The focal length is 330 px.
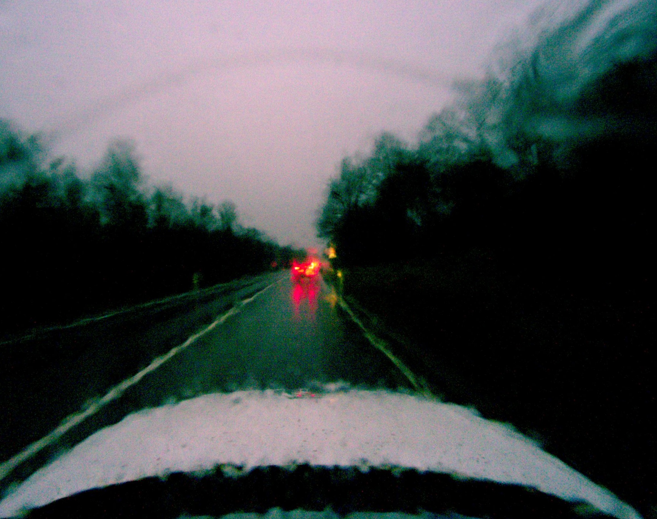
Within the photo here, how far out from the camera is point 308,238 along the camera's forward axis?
35.5 metres

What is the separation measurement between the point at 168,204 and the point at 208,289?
2432cm

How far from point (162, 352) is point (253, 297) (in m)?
8.92

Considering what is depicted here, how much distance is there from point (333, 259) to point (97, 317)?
2753 cm

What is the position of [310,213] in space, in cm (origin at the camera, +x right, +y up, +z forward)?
(-199, 483, 3536)

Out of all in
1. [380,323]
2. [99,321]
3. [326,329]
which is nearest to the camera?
[380,323]

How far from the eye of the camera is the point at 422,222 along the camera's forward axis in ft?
99.8

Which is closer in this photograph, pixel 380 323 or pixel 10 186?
pixel 380 323

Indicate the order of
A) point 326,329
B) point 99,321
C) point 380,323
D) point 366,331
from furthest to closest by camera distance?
point 326,329
point 99,321
point 380,323
point 366,331

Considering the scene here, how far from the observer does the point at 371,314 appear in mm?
10060

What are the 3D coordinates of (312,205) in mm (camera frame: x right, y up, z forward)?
(-1763, 5605, 35286)

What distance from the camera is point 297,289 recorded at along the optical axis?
26.1 meters

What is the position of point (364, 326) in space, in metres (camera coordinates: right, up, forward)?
(0.83, -1.57, 8.06)

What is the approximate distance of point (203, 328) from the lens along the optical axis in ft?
24.3

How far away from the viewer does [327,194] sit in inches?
1378

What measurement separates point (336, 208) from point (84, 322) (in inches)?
1126

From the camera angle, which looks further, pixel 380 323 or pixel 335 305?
pixel 335 305

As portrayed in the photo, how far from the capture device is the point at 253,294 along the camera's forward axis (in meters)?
15.5

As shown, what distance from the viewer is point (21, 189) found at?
16792 mm

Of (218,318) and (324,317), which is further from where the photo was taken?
(324,317)

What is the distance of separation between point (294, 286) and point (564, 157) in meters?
19.7

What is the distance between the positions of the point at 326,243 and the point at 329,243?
14.6 inches

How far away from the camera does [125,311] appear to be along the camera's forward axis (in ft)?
35.1
